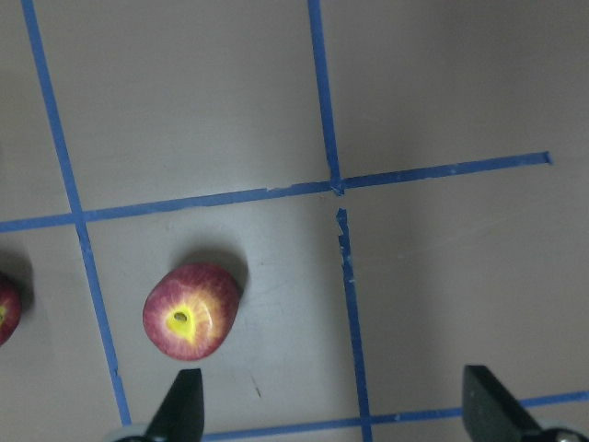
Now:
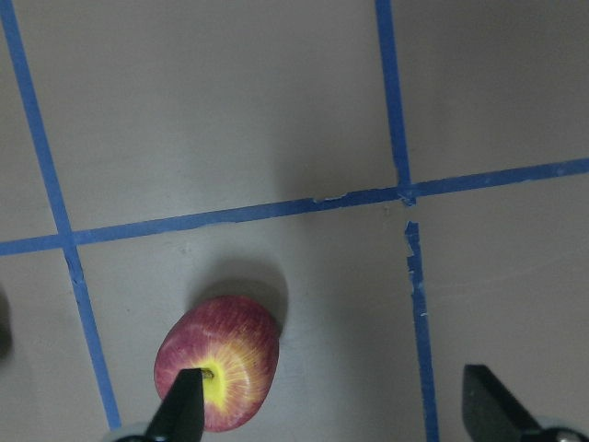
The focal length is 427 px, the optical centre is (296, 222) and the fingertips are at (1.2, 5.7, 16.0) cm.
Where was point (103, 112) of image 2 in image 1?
[107, 121]
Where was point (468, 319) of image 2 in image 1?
[386, 285]
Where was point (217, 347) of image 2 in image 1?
[188, 296]
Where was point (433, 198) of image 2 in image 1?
[357, 190]
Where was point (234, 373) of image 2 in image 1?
[200, 315]
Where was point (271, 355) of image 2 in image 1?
[230, 305]
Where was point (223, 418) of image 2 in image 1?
[192, 350]
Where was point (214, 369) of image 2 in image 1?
[187, 313]
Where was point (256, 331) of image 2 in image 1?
[218, 286]
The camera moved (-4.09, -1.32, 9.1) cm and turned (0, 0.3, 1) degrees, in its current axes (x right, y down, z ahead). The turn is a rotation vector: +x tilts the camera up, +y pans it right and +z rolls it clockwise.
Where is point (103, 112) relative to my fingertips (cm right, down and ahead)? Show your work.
Match in image 1: (107, 121)
Lens distortion: small
Without the rotation = (107, 121) rotated by (0, -0.3, -1) degrees = (103, 124)
Disparity in y = 124 - 112 = 12 px
Pixels from centre = 124 - 222 = -98 px
Depth = (focal length * move down - pixels from centre * move ahead) / disparity = (427 * (-1.32) - (-98) * 9.1) / 12 = (-563.64 - (-891.8)) / 12 = 328.16 / 12 = 27.3 cm
Right of the camera = (x - centre x) * depth / focal length = (103 - 296) * 27.3 / 427 = -12.3 cm
Down from the camera = (y - centre y) * depth / focal length = (112 - 222) * 27.3 / 427 = -7.0 cm
Offset = (right, down, depth) - fingertips = (-12.3, -7.0, 27.3) - (1.2, 5.7, 16.0) = (-13.5, -12.7, 11.3) cm
If I closed now, would that point be between the fingertips? no
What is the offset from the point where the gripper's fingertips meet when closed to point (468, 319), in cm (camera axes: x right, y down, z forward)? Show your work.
Match in image 1: (386, 285)
Lens distortion: small
Without the rotation = (386, 285) rotated by (0, -0.3, -1) degrees = (385, 283)
Disparity in x = 385 - 468 = -83 px
Pixels from centre = 385 - 296 = 89 px
Depth = (focal length * move right - pixels from centre * move ahead) / disparity = (427 * (-4.09) - 89 * 9.1) / (-83) = (-1746.43 - 809.9) / (-83) = -2556.33 / (-83) = 30.8 cm
Right of the camera = (x - centre x) * depth / focal length = (468 - 296) * 30.8 / 427 = 12.4 cm
Down from the camera = (y - centre y) * depth / focal length = (319 - 222) * 30.8 / 427 = 7.0 cm
Offset = (right, down, depth) - fingertips = (12.4, 7.0, 30.8) - (1.2, 5.7, 16.0) = (11.2, 1.3, 14.8) cm
If I closed now, would that point be between the fingertips? no
